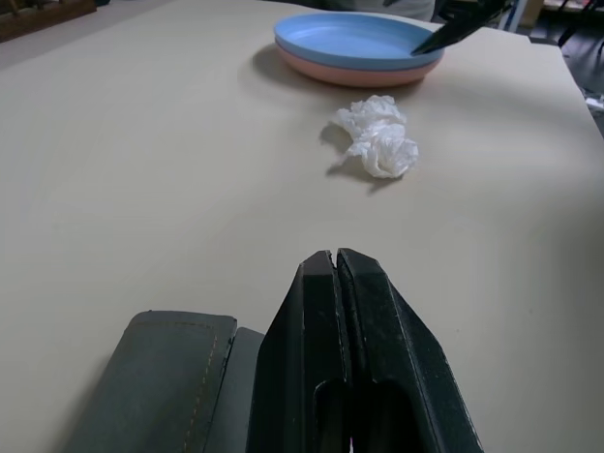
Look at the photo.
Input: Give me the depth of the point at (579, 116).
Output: 13.7 inches.
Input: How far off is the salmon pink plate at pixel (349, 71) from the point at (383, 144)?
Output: 5.2 inches.
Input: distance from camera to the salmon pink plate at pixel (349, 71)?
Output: 14.1 inches.
